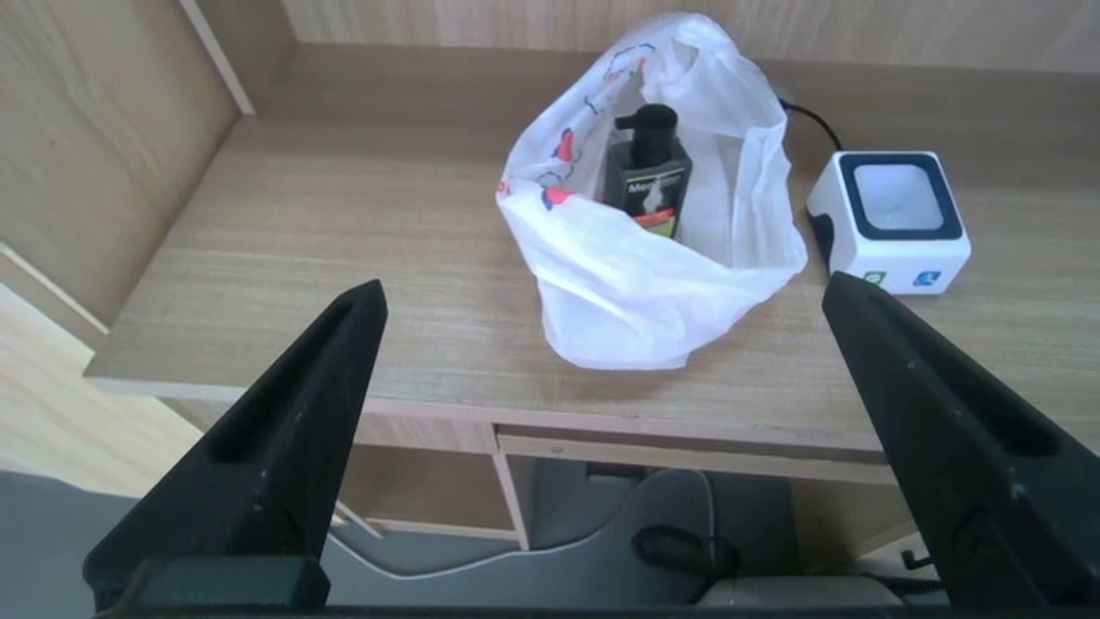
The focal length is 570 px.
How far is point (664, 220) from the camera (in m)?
0.476
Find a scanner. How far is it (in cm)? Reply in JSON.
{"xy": [889, 212], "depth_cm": 45.2}
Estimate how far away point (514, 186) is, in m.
0.401
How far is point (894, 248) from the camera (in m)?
0.440
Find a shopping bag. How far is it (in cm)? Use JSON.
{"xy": [602, 327], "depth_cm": 38.6}
